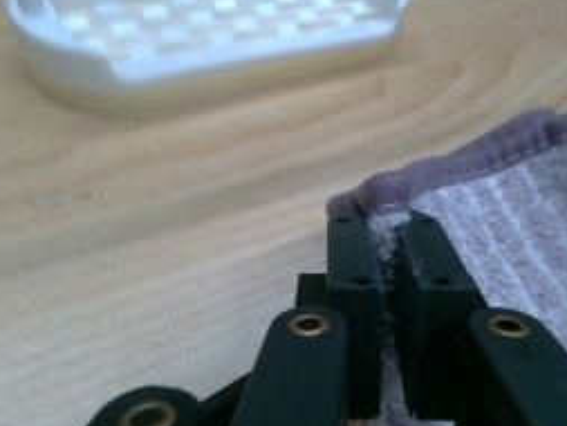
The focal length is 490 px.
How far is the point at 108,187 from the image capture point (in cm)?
16.0

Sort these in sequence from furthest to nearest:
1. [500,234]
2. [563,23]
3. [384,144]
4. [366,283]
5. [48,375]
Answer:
1. [563,23]
2. [384,144]
3. [500,234]
4. [48,375]
5. [366,283]

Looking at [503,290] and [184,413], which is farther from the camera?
[503,290]

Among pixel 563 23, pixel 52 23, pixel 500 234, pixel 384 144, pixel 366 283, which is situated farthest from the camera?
pixel 563 23

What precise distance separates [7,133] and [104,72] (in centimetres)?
3.8

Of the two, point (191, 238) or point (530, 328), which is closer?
point (530, 328)

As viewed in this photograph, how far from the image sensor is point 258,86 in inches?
8.01

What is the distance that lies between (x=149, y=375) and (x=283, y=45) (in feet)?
0.450

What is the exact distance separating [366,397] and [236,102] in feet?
0.467

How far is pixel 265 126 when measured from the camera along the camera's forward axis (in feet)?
0.620

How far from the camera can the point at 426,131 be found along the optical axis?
20.1 centimetres

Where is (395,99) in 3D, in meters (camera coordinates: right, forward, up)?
(0.050, 0.213, 0.050)

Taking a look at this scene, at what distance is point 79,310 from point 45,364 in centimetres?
1.5

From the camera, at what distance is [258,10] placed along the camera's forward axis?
223 millimetres

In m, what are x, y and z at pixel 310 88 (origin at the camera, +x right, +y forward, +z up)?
(0.012, 0.209, 0.053)

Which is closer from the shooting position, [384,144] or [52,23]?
[52,23]

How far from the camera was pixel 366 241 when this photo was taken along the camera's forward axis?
0.095m

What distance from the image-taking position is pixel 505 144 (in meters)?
0.151

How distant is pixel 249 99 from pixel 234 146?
2.9cm

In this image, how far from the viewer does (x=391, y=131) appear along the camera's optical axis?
0.648 ft

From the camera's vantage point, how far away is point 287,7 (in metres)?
0.227

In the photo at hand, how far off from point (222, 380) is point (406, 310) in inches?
2.32

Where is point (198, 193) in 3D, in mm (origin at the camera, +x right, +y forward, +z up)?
(-27, 163, 6)
